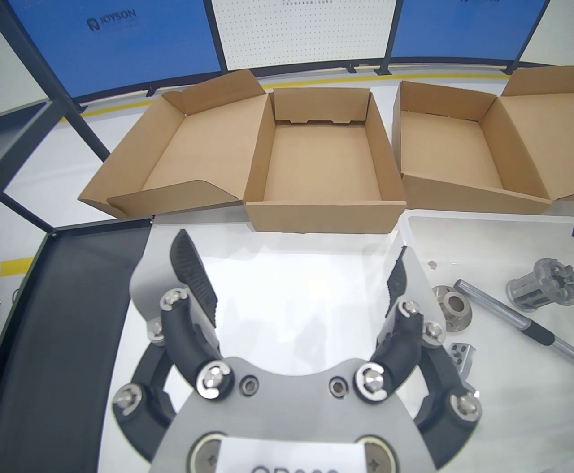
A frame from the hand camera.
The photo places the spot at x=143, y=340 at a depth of 0.26 metres.
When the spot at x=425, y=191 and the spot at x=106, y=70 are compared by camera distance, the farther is the spot at x=106, y=70.
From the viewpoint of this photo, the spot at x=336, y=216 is 0.29 metres away.
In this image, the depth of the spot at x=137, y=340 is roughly 0.26 metres.
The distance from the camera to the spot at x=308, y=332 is 0.26 metres.
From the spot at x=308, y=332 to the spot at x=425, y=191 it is 0.26 metres.
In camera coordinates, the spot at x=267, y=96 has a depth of 0.42 metres.
